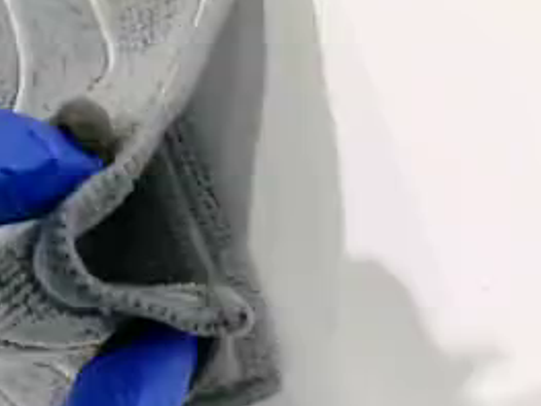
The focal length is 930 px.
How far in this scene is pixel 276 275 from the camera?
7.93 inches

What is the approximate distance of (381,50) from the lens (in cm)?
17.7

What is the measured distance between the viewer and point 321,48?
18.2 cm

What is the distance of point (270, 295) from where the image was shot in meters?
0.20

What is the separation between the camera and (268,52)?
0.616 ft
